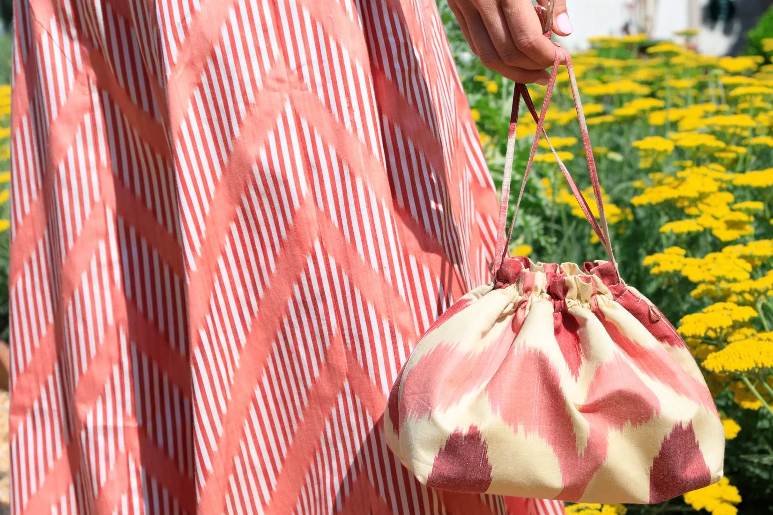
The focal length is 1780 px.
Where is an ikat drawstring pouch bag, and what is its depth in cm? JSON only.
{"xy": [553, 372], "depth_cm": 121.8}
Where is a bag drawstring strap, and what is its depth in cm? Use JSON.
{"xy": [534, 146], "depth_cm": 119.7}
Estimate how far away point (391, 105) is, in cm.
125.2
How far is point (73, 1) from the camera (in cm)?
126.9
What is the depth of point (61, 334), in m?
1.281
